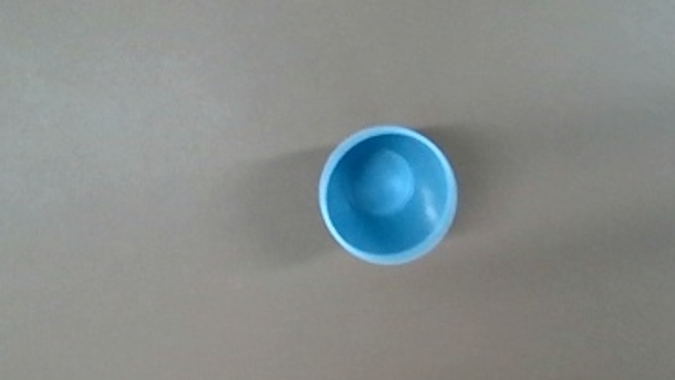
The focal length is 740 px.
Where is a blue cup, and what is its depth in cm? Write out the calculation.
Position in the image: (388, 184)
Endpoints: (320, 195), (456, 195)
Apparent span = 456 - 320 = 136 px
Real span ≈ 8.5 cm
Distance from the camera = focal length × real span / apparent span = 740 × 8.5 / 136 = 46.2 cm
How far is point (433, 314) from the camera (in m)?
0.542
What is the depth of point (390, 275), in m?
0.536
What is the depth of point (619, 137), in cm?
52.0
